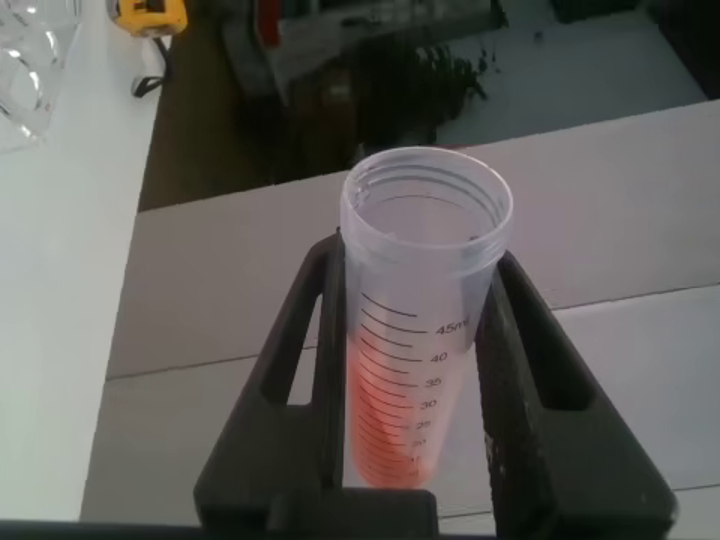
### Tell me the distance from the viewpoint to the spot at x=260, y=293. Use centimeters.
The camera is 115.6 cm from the spot at x=260, y=293.

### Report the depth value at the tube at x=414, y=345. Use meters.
Looks like 0.111 m.

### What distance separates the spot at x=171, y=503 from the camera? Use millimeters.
1012 mm or so.

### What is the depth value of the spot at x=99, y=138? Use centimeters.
The depth is 41.7 cm.

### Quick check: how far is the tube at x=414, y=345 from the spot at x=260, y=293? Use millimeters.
The distance is about 1074 mm.

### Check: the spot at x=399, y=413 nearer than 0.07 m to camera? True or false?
false

